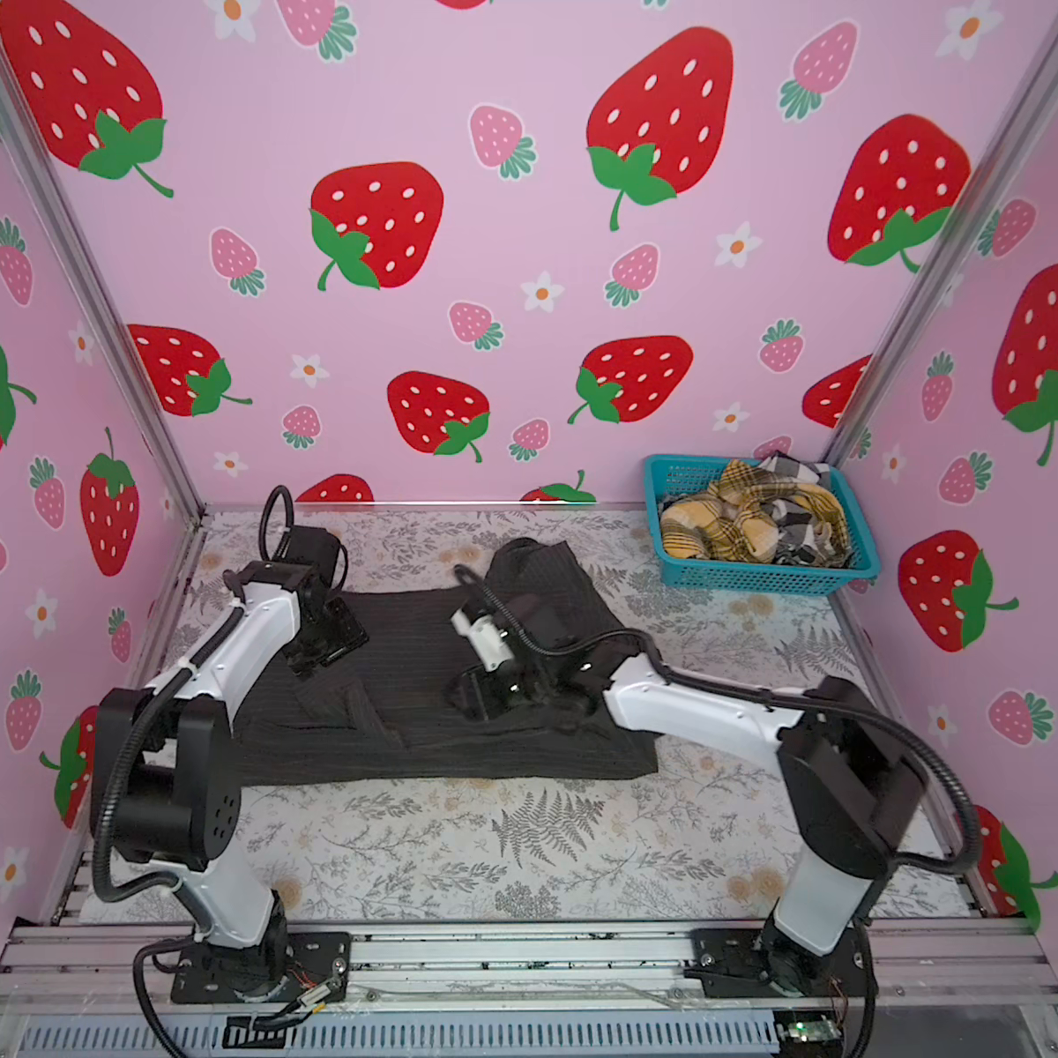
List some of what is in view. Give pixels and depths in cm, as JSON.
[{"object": "grey white shirt in basket", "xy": [803, 535], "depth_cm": 100.4}, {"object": "teal plastic basket", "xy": [667, 475], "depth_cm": 119.7}, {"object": "yellow plaid shirt in basket", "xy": [731, 524], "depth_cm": 107.1}]
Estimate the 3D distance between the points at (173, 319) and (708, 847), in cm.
107.1
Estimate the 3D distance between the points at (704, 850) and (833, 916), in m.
0.266
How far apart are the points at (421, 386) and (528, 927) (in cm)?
81.5
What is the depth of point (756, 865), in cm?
83.2
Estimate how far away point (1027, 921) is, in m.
0.789
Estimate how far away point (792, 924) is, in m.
0.633
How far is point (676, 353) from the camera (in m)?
1.023
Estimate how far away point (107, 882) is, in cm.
40.8
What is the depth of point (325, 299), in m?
0.953
